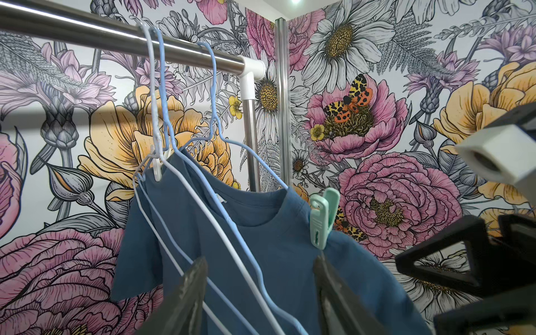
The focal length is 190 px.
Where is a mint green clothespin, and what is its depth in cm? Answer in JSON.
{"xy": [324, 204], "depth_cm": 13.0}
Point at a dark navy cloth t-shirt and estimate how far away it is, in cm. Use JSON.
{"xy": [270, 217], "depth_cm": 20.7}
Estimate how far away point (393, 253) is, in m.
0.648
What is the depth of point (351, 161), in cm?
66.6
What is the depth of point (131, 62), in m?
0.358
